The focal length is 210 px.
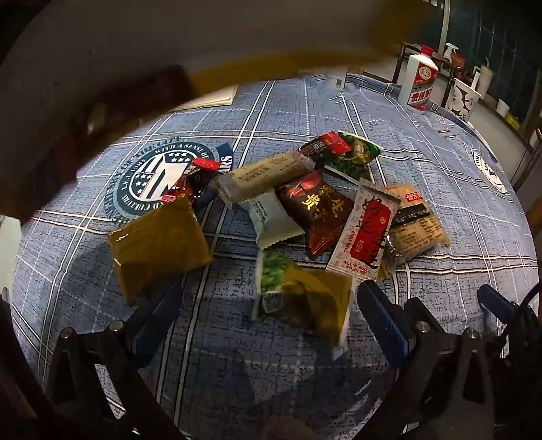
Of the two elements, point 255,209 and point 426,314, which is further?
point 255,209

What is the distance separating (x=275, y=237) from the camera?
14.5 centimetres

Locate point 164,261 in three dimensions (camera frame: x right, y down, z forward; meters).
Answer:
(-0.068, 0.025, 0.122)

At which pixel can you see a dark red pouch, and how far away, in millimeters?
[318, 210], 139 millimeters

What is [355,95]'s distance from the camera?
1.158 feet

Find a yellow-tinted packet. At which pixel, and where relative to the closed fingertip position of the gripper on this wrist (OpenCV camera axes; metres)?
(159, 245), offset (-0.073, -0.020, -0.006)

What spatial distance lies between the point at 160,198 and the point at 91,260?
0.094 meters

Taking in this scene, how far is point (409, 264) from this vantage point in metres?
0.141

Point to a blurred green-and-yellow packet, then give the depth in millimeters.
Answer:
(298,304), 110 millimeters

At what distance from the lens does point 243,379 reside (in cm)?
9.8

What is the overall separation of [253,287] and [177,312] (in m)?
0.054

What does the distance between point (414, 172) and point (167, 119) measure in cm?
37.1

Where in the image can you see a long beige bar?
(261, 178)

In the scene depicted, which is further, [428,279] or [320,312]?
[428,279]

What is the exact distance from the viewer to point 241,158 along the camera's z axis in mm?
215

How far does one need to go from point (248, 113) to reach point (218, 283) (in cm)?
25.2

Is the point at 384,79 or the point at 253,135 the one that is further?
the point at 384,79

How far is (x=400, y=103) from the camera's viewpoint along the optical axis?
14.69 inches

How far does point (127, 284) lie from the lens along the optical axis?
0.361 feet

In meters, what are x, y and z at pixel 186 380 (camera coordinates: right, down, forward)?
(-0.052, 0.099, 0.095)

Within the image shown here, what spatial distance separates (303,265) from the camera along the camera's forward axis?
5.71 inches
